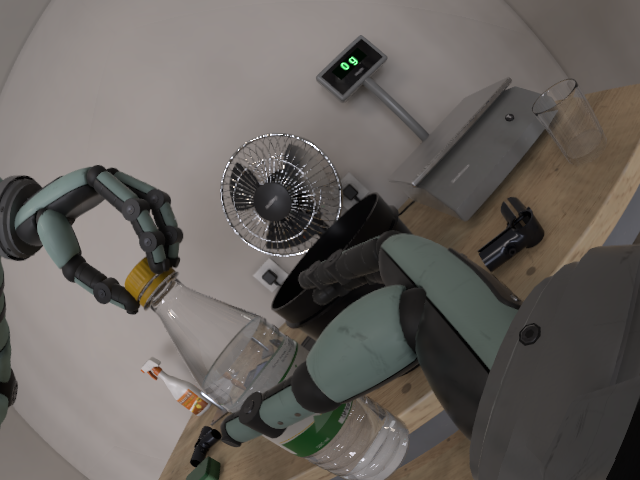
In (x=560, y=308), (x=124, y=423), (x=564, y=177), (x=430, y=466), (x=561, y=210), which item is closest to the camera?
(x=560, y=308)

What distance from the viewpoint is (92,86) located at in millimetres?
803

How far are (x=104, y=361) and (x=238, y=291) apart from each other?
32.58 inches

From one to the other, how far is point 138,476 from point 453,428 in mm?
2113

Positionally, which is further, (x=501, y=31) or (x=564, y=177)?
(x=501, y=31)

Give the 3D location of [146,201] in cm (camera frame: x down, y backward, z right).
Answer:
(-2.3, -16.1, -10.4)

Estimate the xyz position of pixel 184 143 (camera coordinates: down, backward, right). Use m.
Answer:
(-0.301, -0.852, -0.422)

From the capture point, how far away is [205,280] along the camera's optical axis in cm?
95.3

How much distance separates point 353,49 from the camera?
26.73 inches

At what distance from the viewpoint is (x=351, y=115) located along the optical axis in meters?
0.822

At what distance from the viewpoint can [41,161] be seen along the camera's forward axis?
87.0cm

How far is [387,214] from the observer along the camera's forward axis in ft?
1.058

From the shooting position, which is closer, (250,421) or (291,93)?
(250,421)

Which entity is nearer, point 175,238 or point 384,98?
point 175,238

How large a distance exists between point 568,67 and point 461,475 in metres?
1.404

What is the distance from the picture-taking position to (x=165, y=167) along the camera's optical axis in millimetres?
871

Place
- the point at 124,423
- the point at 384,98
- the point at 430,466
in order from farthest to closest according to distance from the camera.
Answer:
the point at 124,423
the point at 430,466
the point at 384,98

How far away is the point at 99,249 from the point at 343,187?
927mm

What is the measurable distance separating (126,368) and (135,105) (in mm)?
1074

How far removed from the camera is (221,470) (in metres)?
0.466

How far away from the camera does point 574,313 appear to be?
0.104 ft

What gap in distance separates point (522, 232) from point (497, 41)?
867 millimetres

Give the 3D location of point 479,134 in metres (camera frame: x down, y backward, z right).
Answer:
(-0.191, -0.476, 0.288)
